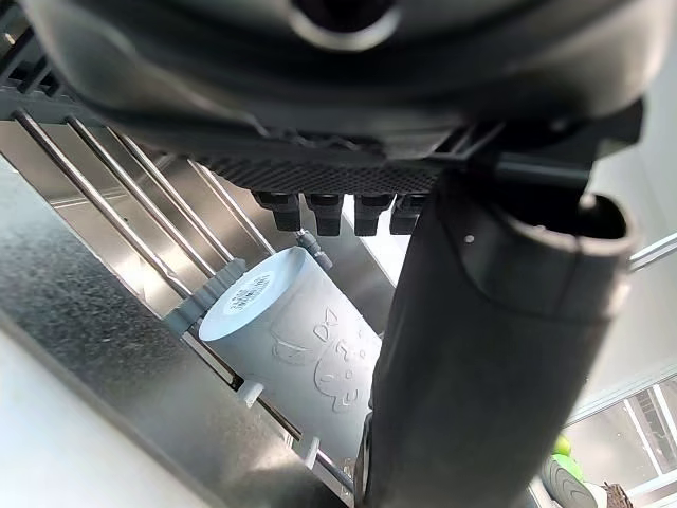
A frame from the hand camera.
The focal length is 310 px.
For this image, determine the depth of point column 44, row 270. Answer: Roughly 2.8 in from the viewpoint.
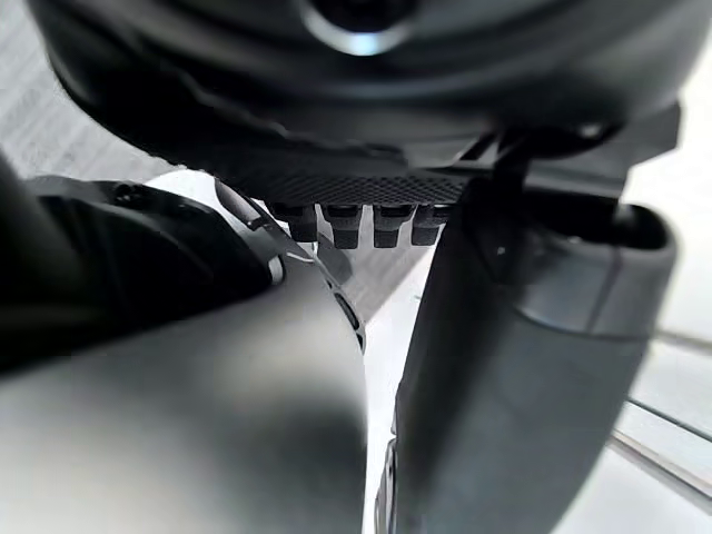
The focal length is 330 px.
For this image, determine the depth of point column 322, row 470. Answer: Roughly 3.0 in from the viewpoint.
